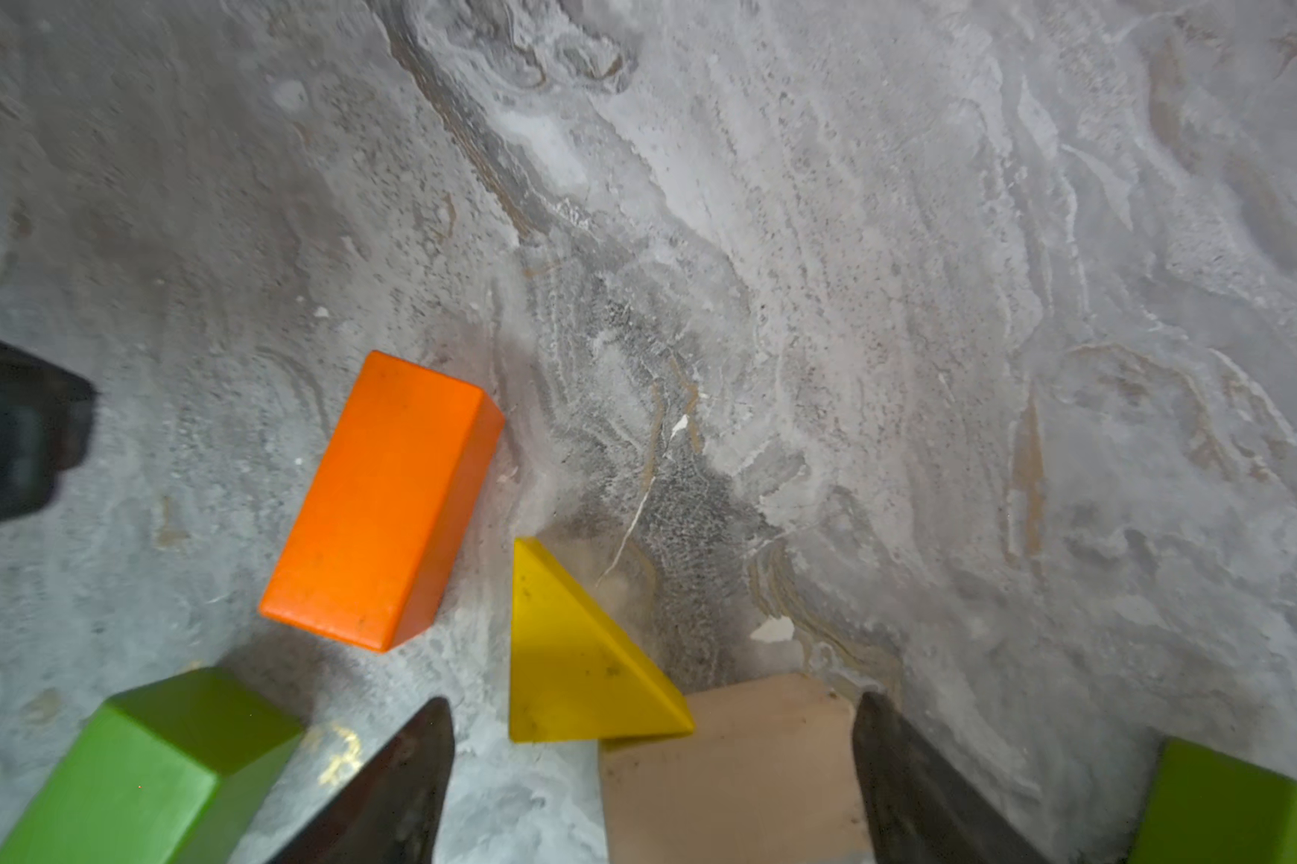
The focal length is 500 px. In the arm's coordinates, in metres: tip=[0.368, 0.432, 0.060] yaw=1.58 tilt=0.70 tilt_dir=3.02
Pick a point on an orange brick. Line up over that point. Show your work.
Orange brick: pixel (381, 495)
Going straight down, the gripper lands at: (654, 704)
Gap right in the image ≈ -0.061 m
Gap up in the image ≈ 0.042 m
Image right, in the arm's axes = (cos(yaw), sin(yaw)) = (cos(1.58), sin(1.58)) = (-0.009, 1.000)
Image up, in the arm's axes = (-sin(yaw), cos(yaw)) = (-1.000, -0.009)
Move = gap right × image right + gap up × image up = -0.061 × (-0.009, 1.000) + 0.042 × (-1.000, -0.009) = (-0.041, -0.061) m
New position = tip + move = (0.368, 0.432) + (-0.041, -0.061) = (0.327, 0.371) m
Length of the move = √((-0.041)² + (-0.061)²) = 0.073 m
Lined up before the move (within 0.02 m)? 0.073 ≥ 0.02, so no
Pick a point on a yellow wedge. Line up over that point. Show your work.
Yellow wedge: pixel (574, 658)
Going straight down, the gripper lands at: (654, 704)
Gap right in the image ≈ -0.017 m
Gap up in the image ≈ 0.009 m
Image right, in the arm's axes = (cos(yaw), sin(yaw)) = (cos(1.58), sin(1.58)) = (-0.009, 1.000)
Image up, in the arm's axes = (-sin(yaw), cos(yaw)) = (-1.000, -0.009)
Move = gap right × image right + gap up × image up = -0.017 × (-0.009, 1.000) + 0.009 × (-1.000, -0.009) = (-0.009, -0.017) m
New position = tip + move = (0.368, 0.432) + (-0.009, -0.017) = (0.359, 0.415) m
Length of the move = √((-0.009)² + (-0.017)²) = 0.019 m
Lined up before the move (within 0.02 m)? 0.019 < 0.02, so yes
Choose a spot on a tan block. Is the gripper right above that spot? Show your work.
Tan block: pixel (737, 782)
Going straight down, the gripper lands at: (654, 704)
Gap right in the image ≈ 0.019 m
Gap up in the image ≈ -0.015 m
Image right, in the arm's axes = (cos(yaw), sin(yaw)) = (cos(1.58), sin(1.58)) = (-0.009, 1.000)
Image up, in the arm's axes = (-sin(yaw), cos(yaw)) = (-1.000, -0.009)
Move = gap right × image right + gap up × image up = 0.019 × (-0.009, 1.000) + (-0.015) × (-1.000, -0.009) = (0.015, 0.019) m
New position = tip + move = (0.368, 0.432) + (0.015, 0.019) = (0.383, 0.451) m
Length of the move = √(0.015² + 0.019²) = 0.024 m
Lined up (within 0.02 m)? 0.024 ≥ 0.02, so no
